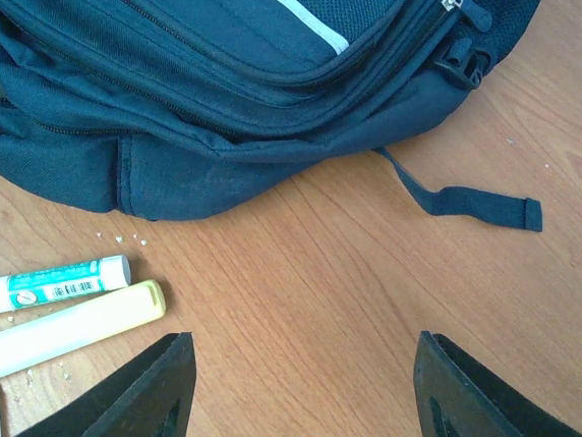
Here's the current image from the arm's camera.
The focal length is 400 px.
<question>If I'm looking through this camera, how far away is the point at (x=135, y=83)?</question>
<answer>Around 20.6cm</answer>
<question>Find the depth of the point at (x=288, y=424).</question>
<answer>Around 23.1cm</answer>
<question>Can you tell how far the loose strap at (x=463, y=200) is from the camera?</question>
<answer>Around 28.5cm</answer>
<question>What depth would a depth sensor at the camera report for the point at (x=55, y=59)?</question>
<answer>Around 21.4cm</answer>
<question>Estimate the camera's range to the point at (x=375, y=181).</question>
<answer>Around 28.8cm</answer>
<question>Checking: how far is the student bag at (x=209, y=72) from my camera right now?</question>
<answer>Around 20.2cm</answer>
